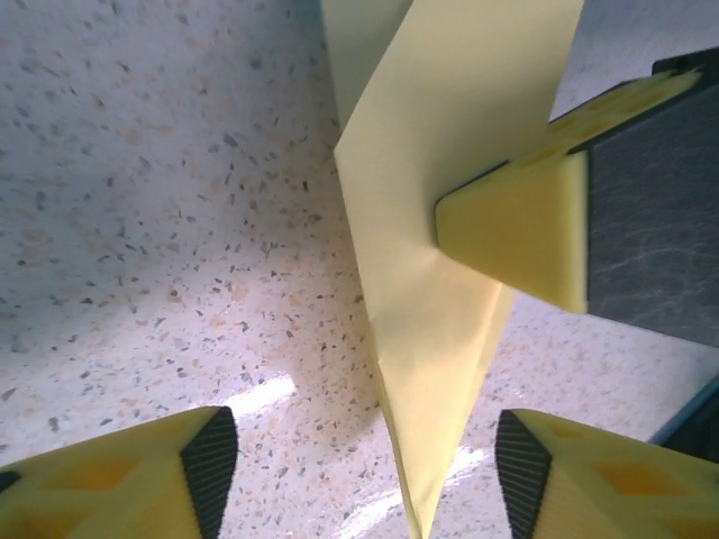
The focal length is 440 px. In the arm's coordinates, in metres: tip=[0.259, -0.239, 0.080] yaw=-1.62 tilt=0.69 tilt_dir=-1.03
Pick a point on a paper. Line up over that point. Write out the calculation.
Paper: at (457, 98)
Going straight down, the gripper lands at: (252, 349)
Error right in the picture ≈ 0.032 m
Error up in the picture ≈ 0.075 m
Picture right, in the arm's axes = (cos(yaw), sin(yaw)) = (cos(-1.62), sin(-1.62)) = (-0.049, -0.999)
Picture up, in the arm's axes = (-sin(yaw), cos(yaw)) = (0.999, -0.049)
Move = error right * picture right + error up * picture up = 0.032 * (-0.049, -0.999) + 0.075 * (0.999, -0.049) = (0.073, -0.036) m
Target = tip + move = (0.259, -0.239) + (0.073, -0.036) = (0.332, -0.275) m
Length of the move = sqrt(0.073^2 + (-0.036)^2) = 0.081 m
Lined up to begin with (within 0.02 m)? 0.081 >= 0.02, so no
